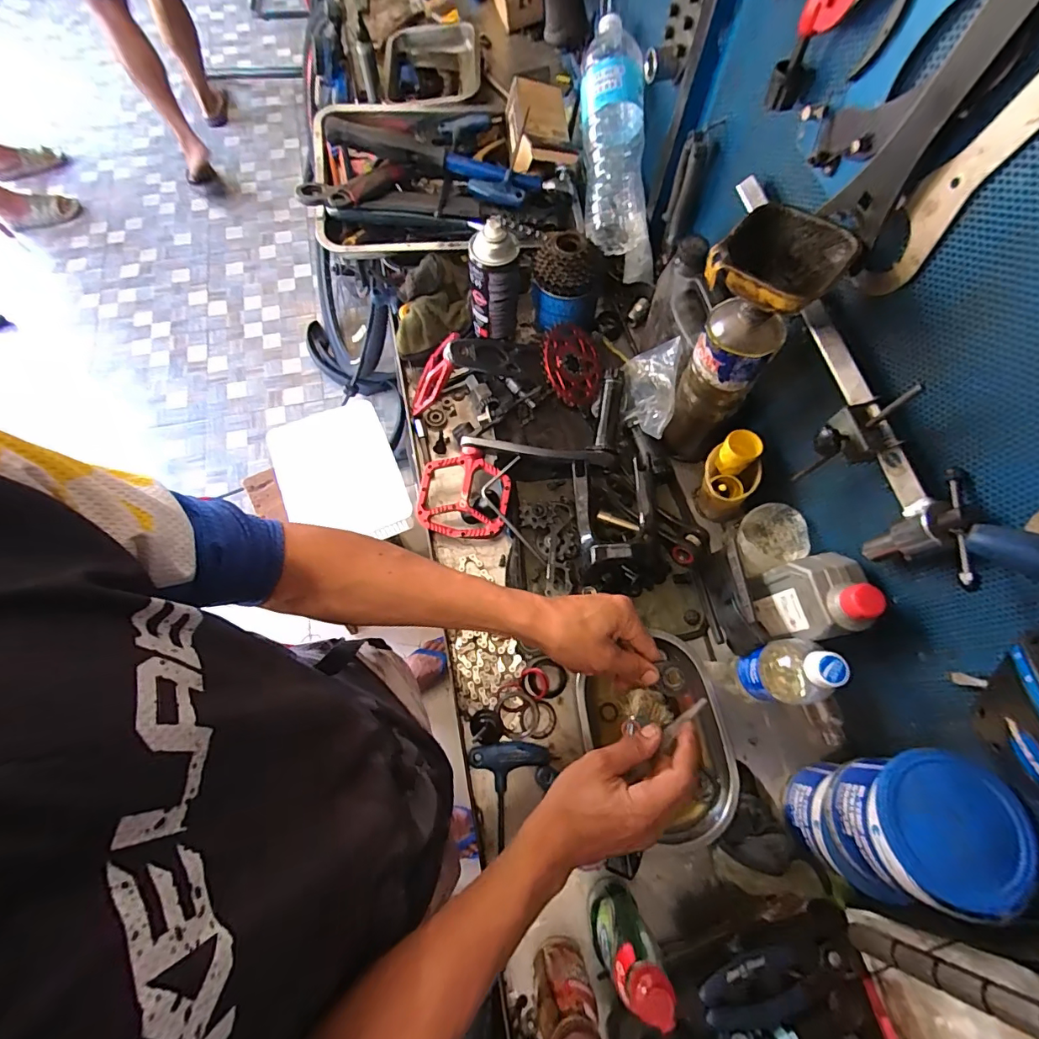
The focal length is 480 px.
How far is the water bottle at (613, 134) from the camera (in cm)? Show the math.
Edge pixels: (610, 12), (614, 256)
Real size ≈ 35.5 cm
Size in pixels = √((614 − 610)² + (256 − 12)²) = 244 px
Distance from the camera = focal length × real size ÷ size in pixels = 480 × 35.5 ÷ 244 = 69.8 cm
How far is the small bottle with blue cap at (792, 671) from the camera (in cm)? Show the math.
Edge pixels: (734, 671), (851, 671)
Real size ≈ 12.1 cm
Size in pixels = 851 − 734 = 117 px
Distance from the camera = focal length × real size ÷ size in pixels = 480 × 12.1 ÷ 117 = 49.6 cm
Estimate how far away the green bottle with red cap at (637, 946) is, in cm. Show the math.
Edge pixels: (597, 881), (668, 1033)
Real size ≈ 14.4 cm
Size in pixels = √((668 − 597)² + (1033 − 881)²) = 168 px
Distance from the camera = focal length × real size ÷ size in pixels = 480 × 14.4 ÷ 168 = 41.1 cm
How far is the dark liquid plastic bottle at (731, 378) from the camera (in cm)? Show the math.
Edge pixels: (764, 310), (670, 452)
Real size ≈ 19.8 cm
Size in pixels = √((764 − 670)² + (452 − 310)²) = 170 px
Distance from the camera = focal length × real size ÷ size in pixels = 480 × 19.8 ÷ 170 = 55.9 cm
